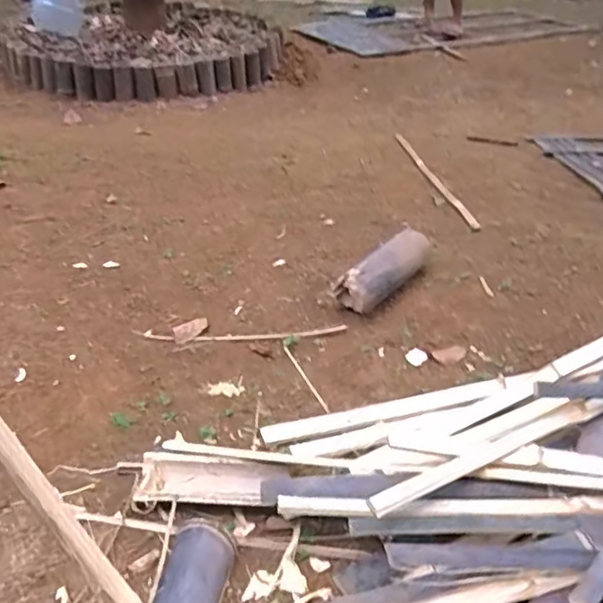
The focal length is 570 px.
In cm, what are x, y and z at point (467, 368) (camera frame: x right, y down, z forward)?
(36.6, 14.8, 126.3)

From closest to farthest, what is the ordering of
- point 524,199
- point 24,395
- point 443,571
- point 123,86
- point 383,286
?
1. point 443,571
2. point 24,395
3. point 383,286
4. point 524,199
5. point 123,86

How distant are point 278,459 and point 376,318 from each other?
519 mm

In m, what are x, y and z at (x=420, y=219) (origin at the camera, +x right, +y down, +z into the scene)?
(0.368, -0.253, 1.774)

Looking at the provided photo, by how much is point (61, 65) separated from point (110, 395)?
6.686ft

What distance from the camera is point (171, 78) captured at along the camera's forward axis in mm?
2629

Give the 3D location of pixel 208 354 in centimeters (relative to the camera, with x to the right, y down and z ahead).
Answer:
(-20.2, 11.4, 124.0)

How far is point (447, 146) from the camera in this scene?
230.6 centimetres

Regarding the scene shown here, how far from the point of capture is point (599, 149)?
2.37 metres

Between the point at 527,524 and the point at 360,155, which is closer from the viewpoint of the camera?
the point at 527,524

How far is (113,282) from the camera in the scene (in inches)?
57.17

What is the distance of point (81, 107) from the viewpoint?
8.468 ft

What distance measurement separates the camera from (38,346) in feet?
4.06

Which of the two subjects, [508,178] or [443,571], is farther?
[508,178]

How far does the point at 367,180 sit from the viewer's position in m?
2.01

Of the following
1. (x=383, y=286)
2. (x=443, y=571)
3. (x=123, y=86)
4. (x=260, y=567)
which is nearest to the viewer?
(x=443, y=571)

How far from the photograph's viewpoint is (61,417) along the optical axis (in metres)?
1.07

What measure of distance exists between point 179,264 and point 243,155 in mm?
748

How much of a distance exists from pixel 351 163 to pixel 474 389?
1217mm

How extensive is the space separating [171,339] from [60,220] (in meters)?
0.70

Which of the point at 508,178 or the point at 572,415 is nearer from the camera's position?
the point at 572,415

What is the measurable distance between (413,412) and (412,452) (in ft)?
0.35

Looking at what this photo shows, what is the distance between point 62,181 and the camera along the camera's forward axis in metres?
1.84
